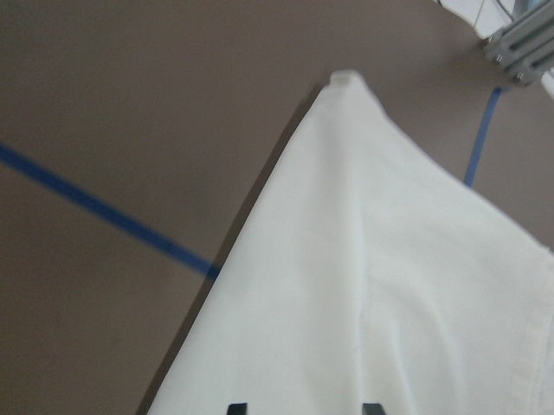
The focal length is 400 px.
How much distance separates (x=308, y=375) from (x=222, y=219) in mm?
130

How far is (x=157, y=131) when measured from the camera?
0.30m

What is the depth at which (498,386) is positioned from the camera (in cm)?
35.3

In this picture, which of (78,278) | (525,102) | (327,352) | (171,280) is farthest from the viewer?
(525,102)

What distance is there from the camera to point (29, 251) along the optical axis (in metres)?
0.25

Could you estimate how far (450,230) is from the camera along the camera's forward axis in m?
0.39

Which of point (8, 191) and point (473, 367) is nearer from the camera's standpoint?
point (8, 191)

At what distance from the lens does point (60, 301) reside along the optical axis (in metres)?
0.25

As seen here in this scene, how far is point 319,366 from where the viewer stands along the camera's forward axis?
29.6 cm

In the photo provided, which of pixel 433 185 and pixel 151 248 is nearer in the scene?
pixel 151 248

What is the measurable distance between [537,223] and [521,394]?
183mm

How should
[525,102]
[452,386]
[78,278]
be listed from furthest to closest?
[525,102], [452,386], [78,278]

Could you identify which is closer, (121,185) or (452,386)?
(121,185)

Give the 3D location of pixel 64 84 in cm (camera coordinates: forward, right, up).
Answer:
(28.9, -15.3, 9.1)

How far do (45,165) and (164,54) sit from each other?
5.15 inches

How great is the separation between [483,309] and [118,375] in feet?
1.03

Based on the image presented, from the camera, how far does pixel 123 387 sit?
245 mm

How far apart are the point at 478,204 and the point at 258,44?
27.1 centimetres

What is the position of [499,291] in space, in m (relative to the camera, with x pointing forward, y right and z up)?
(0.388, 0.215, -0.079)

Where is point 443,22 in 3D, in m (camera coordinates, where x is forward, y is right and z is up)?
(0.479, 0.198, 0.224)

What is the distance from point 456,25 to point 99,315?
0.50m

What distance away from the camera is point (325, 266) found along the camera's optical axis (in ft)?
1.06

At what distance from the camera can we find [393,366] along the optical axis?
31.9 cm
